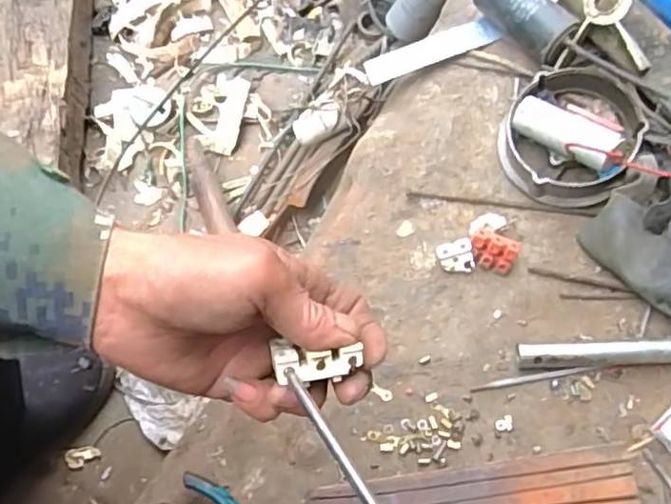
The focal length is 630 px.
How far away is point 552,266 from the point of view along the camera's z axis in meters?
0.574

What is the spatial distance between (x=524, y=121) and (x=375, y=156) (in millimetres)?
149

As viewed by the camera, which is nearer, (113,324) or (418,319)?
(113,324)

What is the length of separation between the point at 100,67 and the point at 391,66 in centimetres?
44.5

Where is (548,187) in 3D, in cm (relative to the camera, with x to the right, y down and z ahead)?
(19.8, -6.0, 57.7)

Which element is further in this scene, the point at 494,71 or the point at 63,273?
the point at 494,71

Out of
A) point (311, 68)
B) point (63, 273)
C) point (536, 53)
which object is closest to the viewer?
point (63, 273)

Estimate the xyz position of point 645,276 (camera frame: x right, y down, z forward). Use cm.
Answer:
(27.1, 2.2, 53.3)

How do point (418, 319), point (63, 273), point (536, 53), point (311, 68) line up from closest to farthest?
point (63, 273) < point (418, 319) < point (536, 53) < point (311, 68)

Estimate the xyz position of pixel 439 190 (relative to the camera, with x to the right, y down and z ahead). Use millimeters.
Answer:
(101, -60, 610)

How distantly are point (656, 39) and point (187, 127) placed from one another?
1.836 feet

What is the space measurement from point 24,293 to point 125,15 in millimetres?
732

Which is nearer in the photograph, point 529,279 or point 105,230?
point 105,230

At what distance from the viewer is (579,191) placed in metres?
0.569

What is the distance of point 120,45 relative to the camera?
894 mm

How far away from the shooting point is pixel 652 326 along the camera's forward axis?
545mm

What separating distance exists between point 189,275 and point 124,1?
76.9 cm

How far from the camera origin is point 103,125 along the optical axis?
84.2 cm

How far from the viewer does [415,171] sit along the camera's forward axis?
24.57 inches

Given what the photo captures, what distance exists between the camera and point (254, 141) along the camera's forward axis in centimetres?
83.0

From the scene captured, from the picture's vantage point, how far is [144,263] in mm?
273

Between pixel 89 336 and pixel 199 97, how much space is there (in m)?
0.625

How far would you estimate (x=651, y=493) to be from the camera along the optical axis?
0.497m
